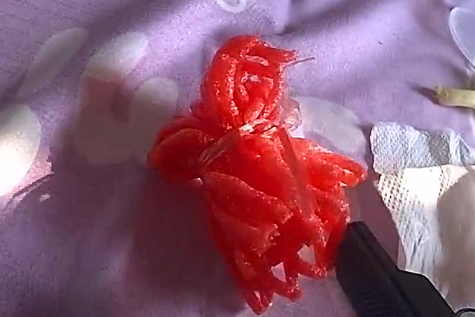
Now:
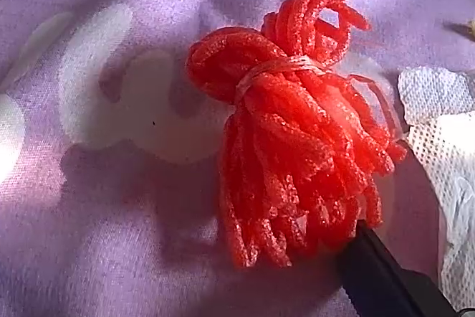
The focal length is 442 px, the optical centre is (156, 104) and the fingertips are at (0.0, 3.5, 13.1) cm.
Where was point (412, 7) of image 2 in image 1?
[387, 67]
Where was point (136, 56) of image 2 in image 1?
[145, 82]
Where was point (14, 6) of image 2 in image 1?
[27, 12]
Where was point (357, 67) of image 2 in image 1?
[336, 117]
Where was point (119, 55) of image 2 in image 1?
[130, 80]
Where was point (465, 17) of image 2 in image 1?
[431, 82]
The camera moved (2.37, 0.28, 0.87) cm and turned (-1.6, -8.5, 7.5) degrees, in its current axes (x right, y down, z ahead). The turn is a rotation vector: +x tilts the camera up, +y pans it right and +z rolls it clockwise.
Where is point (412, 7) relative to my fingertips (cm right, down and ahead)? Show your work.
Match in image 1: (387, 67)
Lens distortion: too large to triangulate
Depth ≈ 15.8 cm
Right of the camera ≈ 10.6 cm
Down from the camera ≈ -4.0 cm
From the fingertips = (right, down, depth) − fingertips = (10.6, -4.0, 15.8) − (0.0, 3.5, 13.1) = (10.6, -7.5, 2.7) cm
Between the fingers? no
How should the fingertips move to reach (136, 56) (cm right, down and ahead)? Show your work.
Match in image 1: (145, 82)
Lens distortion: small
Without the rotation = (145, 82) rotated by (1.6, 8.5, -7.5) degrees = (207, 67)
Parallax in x = 207 − 136 = 71 px
Pixels from centre = 207 − 156 = 51 px
Depth = (focal length × move right − pixels from centre × move ahead) ÷ parallax = (442 × 2.37 − 51 × 0.87) ÷ 71 = (1047.54 − 44.37) ÷ 71 = 1003.17 ÷ 71 = 14.1 cm
Right of the camera = (x − centre x) × depth ÷ focal length = (136 − 156) × 14.1 ÷ 442 = -0.6 cm
Down from the camera = (y − centre y) × depth ÷ focal length = (56 − 104) × 14.1 ÷ 442 = -1.5 cm
From the fingertips = (right, down, depth) − fingertips = (-0.6, -1.5, 14.1) − (0.0, 3.5, 13.1) = (-0.6, -5.0, 1.0) cm
Between the fingers? no
